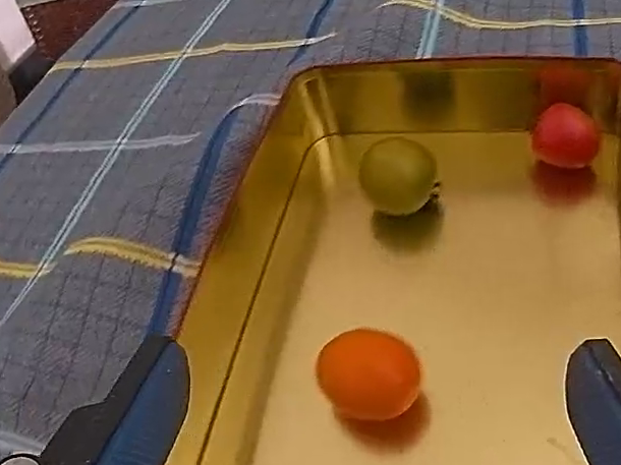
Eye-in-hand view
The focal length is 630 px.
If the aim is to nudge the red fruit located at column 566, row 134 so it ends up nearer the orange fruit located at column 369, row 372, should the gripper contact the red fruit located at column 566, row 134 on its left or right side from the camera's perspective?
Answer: right
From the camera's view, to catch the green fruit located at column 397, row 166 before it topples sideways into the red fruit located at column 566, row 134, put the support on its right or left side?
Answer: right
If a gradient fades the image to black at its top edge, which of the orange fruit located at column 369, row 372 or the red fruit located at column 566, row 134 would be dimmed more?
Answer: the red fruit
